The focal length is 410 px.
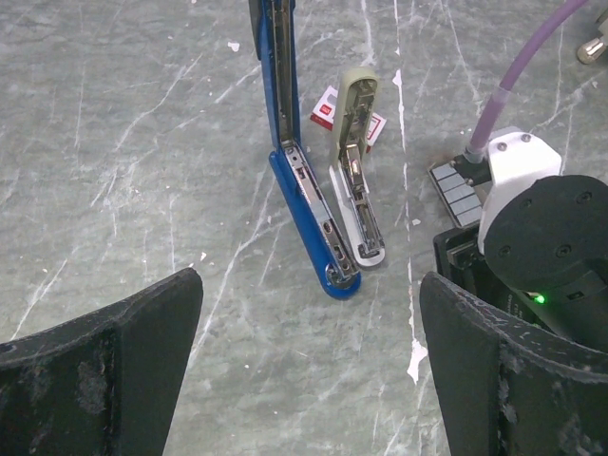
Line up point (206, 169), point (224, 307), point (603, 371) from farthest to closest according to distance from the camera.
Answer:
point (206, 169)
point (224, 307)
point (603, 371)

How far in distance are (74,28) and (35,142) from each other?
125 mm

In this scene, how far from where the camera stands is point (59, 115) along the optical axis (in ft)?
1.256

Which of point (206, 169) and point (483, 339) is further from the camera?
point (206, 169)

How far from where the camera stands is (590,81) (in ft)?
1.605

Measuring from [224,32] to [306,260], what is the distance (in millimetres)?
254

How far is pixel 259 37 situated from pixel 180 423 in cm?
30.3

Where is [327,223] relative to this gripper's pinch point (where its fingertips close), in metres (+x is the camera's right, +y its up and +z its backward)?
(0.019, 0.022, -0.212)

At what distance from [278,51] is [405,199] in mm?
189

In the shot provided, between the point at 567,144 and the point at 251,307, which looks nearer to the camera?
the point at 251,307

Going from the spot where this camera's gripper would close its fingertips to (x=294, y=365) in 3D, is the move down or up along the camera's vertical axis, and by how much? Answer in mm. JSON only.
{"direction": "down", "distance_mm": 99}

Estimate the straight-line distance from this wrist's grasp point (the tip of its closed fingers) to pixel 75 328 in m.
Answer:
0.077

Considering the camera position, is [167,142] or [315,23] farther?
[315,23]

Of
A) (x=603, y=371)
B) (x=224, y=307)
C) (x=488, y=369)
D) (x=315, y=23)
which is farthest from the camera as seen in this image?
(x=315, y=23)

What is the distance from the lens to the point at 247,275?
14.45 inches

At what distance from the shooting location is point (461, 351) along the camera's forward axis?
10.2cm

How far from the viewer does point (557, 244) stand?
6.33 inches

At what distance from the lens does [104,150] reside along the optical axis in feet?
1.246

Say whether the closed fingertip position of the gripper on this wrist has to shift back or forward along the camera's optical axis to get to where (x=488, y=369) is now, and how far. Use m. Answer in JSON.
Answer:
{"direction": "back", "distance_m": 0.064}

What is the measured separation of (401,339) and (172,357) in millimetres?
285

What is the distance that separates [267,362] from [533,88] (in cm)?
43.1

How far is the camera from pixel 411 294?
383 millimetres

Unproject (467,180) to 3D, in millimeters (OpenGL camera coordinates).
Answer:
(107, 31, -261)

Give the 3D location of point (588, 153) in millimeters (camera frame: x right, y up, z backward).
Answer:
(333, 87, -459)

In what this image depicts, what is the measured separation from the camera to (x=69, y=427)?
0.246 ft

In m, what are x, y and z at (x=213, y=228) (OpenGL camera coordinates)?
(-0.081, 0.000, -0.374)

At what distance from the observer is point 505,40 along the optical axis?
0.487 metres
